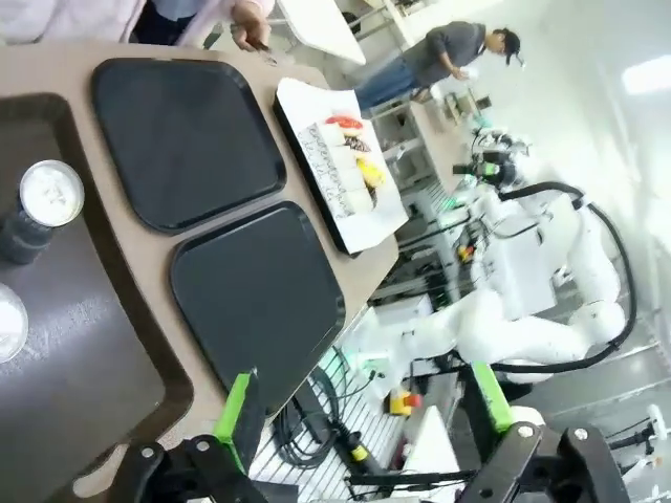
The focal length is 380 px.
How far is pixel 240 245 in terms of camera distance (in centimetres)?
54.1

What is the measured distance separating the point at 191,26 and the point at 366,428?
1.02 m

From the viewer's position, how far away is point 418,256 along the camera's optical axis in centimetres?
268.8

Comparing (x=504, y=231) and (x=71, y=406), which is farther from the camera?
(x=504, y=231)

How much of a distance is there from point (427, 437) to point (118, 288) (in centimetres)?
112.8

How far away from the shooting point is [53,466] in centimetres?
23.8

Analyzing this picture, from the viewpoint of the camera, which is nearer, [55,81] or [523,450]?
[523,450]

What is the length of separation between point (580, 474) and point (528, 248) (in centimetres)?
271.0

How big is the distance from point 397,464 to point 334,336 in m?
0.65

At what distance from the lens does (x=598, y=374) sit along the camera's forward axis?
3737 millimetres

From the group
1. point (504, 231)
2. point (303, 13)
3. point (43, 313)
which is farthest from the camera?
point (504, 231)

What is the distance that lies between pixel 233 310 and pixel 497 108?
4.04 m

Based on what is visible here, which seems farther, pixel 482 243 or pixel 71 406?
pixel 482 243

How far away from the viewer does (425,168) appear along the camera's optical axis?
7.752ft

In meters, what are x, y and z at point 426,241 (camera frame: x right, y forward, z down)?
(0.576, 2.566, -0.201)

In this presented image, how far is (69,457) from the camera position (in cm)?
25.5

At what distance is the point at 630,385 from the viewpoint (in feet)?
11.02

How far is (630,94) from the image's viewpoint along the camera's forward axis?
9.287 ft

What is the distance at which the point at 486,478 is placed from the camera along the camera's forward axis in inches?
2.80

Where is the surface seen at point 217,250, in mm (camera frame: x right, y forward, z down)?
(-172, 501, -27)

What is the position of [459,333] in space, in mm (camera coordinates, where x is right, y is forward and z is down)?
(296, 920, 160)

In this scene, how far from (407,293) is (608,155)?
9.495ft

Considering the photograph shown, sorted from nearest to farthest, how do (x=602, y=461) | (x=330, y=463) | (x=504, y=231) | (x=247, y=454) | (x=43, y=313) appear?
(x=602, y=461), (x=247, y=454), (x=43, y=313), (x=330, y=463), (x=504, y=231)
